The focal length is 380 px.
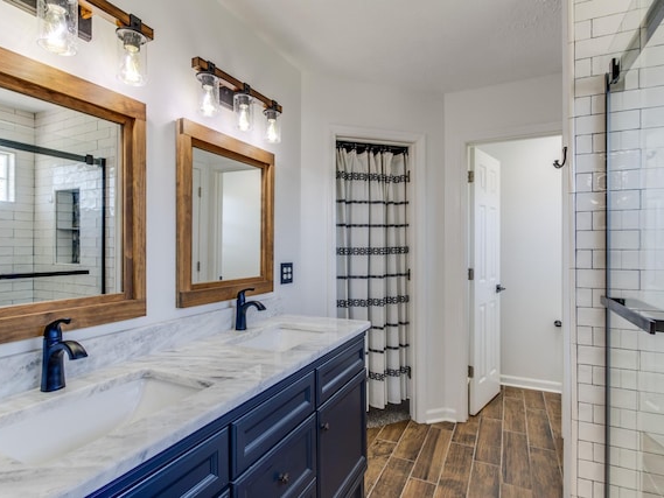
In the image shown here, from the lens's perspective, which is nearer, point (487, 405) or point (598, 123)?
point (598, 123)

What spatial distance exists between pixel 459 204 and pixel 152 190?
2013 mm

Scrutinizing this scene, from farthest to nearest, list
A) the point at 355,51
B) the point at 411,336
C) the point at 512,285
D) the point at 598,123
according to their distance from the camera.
the point at 512,285
the point at 411,336
the point at 355,51
the point at 598,123

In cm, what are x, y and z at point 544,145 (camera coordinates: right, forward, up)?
(181, 321, 88)

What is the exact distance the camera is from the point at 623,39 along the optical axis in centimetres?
130

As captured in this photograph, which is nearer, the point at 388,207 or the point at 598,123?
the point at 598,123

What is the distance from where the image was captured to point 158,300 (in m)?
1.41

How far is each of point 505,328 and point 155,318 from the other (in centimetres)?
300

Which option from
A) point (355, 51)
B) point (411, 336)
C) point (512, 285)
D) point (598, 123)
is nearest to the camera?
point (598, 123)

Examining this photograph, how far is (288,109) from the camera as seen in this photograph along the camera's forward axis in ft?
7.52

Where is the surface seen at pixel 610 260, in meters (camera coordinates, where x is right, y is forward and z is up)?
(1.01, 1.37, -0.04)

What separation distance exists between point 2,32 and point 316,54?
1537mm

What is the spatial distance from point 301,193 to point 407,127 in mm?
916

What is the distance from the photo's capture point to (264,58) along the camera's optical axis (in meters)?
2.05

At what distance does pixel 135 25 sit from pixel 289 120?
1.16 meters

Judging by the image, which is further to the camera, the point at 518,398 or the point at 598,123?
the point at 518,398

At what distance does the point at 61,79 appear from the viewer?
109 cm

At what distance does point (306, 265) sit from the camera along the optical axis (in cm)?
240

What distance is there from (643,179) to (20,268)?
189 cm

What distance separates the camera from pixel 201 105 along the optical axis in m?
1.57

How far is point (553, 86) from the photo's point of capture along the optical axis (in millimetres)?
2435

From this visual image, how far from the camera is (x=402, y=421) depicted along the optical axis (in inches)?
108

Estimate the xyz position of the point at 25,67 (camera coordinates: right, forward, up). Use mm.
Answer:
(-802, 1011, 476)
